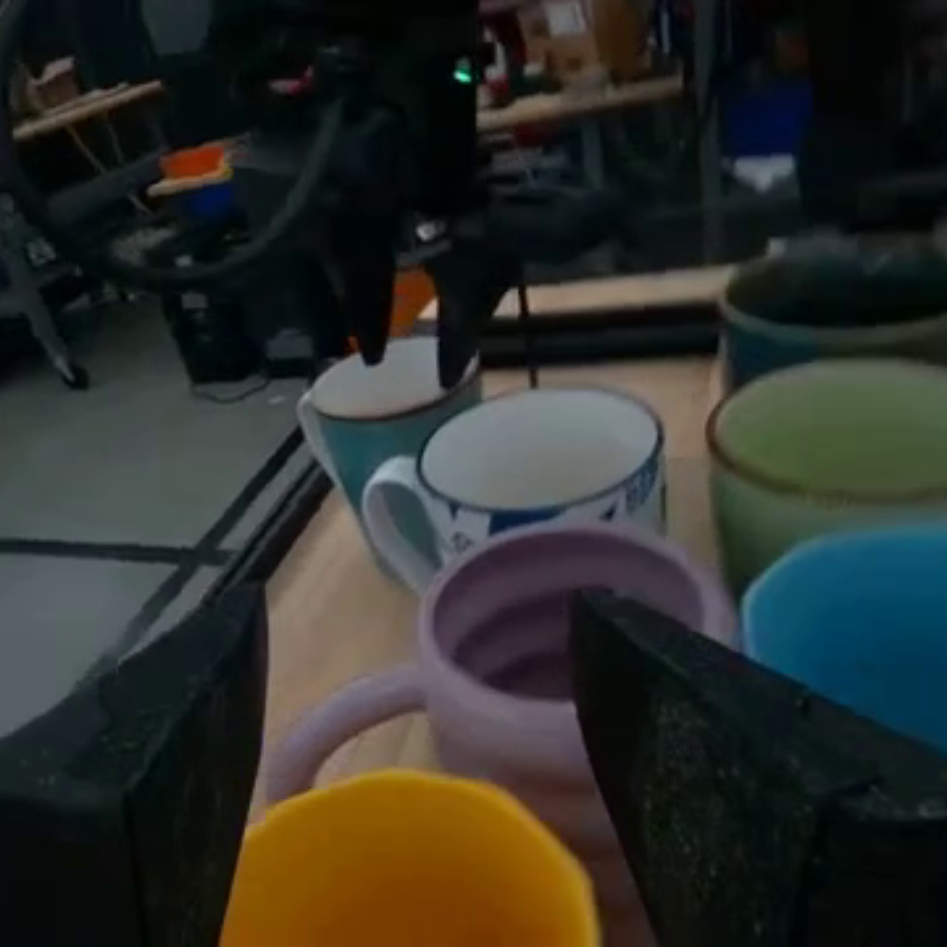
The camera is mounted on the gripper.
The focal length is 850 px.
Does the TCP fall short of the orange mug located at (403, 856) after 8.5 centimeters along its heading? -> No
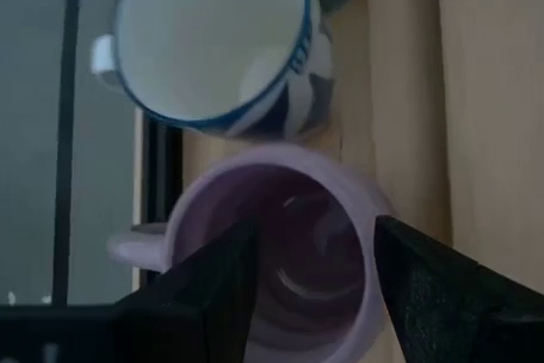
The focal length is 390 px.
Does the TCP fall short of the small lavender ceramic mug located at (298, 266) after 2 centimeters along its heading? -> Yes
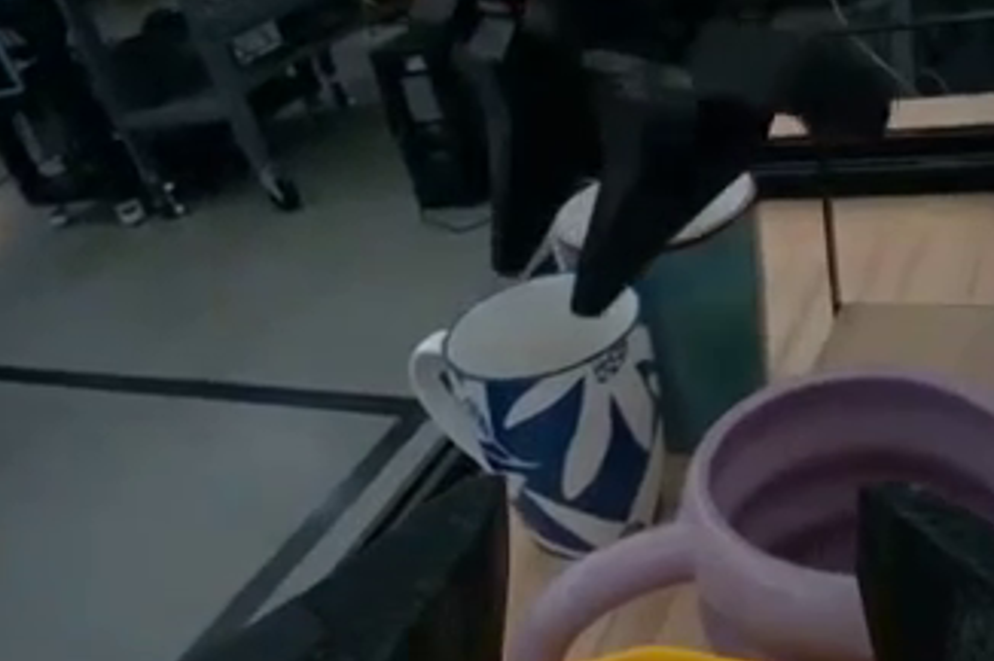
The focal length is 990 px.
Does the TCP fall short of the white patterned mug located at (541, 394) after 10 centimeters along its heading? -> Yes
